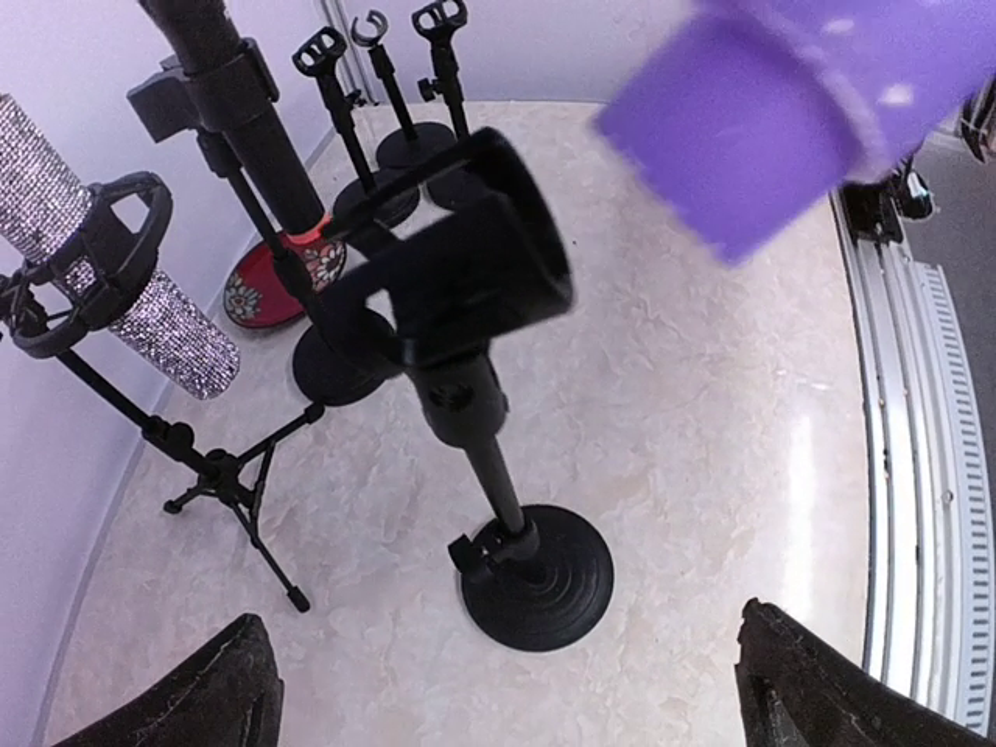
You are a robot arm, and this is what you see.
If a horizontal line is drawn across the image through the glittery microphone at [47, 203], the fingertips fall below it.
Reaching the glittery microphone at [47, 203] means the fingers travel 174 millimeters to the left, 79 millimeters up and 105 millimeters forward.
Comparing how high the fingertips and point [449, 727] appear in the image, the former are higher.
